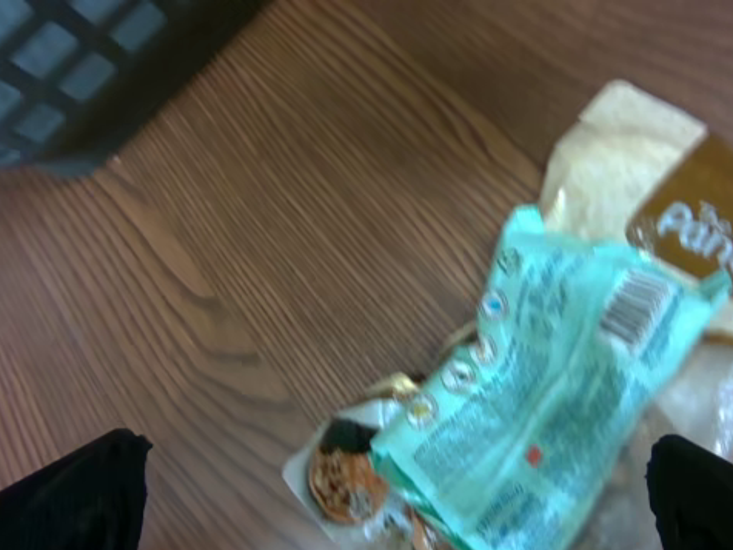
<question>Determine whether a 13 cm forward translation of the gripper moves the fingertips beyond the point level with the green packet. Format: JSON</question>
<answer>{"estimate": true}</answer>
<question>In the frame, which way do you look from the green packet to find the black-and-white barcode: down or up? Format: JSON</question>
<answer>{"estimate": "up"}</answer>
<question>Which way across the photo must the black-and-white barcode be dragged so that it reaches the green packet? Answer right or left. Format: JSON</question>
<answer>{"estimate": "left"}</answer>
